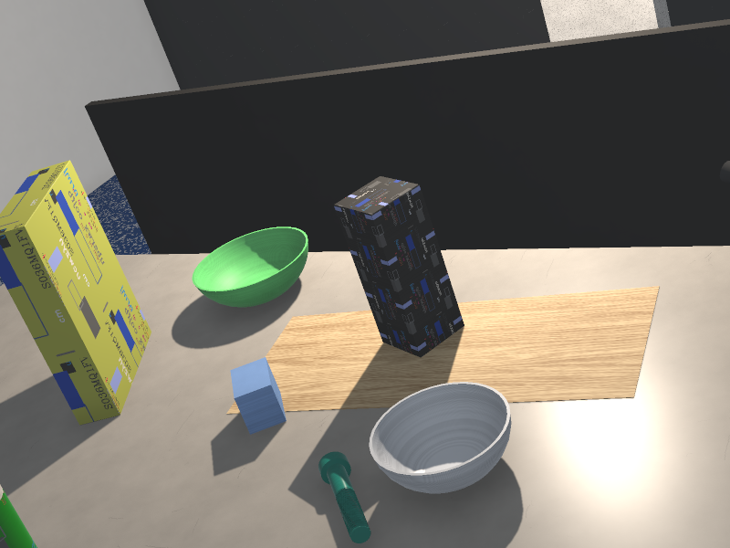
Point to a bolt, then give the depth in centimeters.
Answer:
(345, 494), 105.7 centimeters

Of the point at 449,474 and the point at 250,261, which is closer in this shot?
the point at 449,474

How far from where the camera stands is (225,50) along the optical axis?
4.451 meters

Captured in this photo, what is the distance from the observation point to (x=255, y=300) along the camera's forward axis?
1.478 m

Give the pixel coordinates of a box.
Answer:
(72,291)

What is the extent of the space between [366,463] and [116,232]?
2846 mm

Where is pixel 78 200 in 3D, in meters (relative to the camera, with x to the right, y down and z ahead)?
(-0.368, -0.094, 1.417)

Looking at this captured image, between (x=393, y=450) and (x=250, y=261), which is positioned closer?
(x=393, y=450)

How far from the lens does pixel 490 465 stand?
1015 mm

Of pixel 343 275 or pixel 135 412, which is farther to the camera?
pixel 343 275

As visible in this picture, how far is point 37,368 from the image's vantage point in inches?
61.44

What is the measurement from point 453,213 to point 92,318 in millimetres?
643

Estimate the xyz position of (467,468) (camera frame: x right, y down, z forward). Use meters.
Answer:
(0.093, 0.176, 0.998)

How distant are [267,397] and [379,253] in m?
0.202

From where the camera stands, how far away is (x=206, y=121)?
1921 mm

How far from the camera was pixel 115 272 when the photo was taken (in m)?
1.475

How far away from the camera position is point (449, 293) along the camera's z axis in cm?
127.5

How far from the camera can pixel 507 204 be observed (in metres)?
1.704

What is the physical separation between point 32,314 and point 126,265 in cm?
48.7
